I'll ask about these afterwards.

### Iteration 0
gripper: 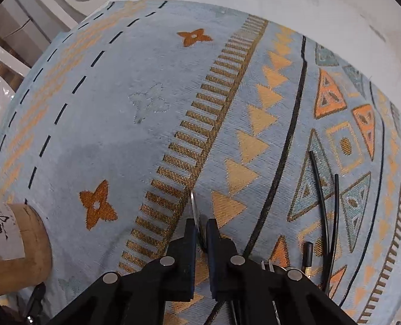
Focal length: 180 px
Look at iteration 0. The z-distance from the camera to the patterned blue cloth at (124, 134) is 15.0 cm.

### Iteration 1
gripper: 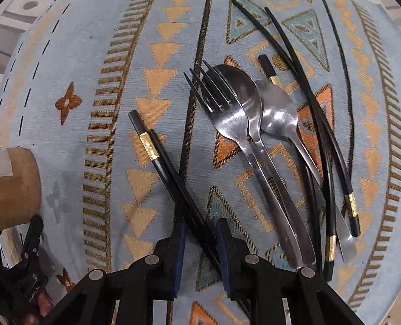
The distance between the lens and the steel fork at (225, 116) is 12.1 cm.
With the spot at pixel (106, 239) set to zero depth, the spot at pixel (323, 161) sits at -2.2 cm.

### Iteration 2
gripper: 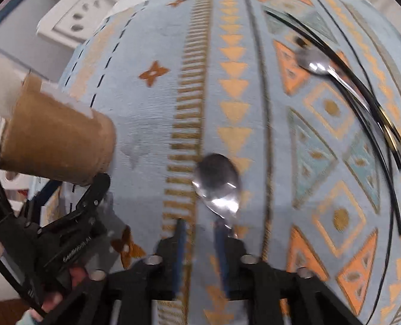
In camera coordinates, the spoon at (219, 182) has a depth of 15.1 cm.
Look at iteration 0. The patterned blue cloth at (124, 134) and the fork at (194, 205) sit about 8.6 cm from each other.
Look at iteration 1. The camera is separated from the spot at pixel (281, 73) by 12.2 cm.
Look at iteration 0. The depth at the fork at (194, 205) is 13.4 cm.
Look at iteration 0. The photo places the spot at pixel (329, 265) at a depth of 11.5 cm.
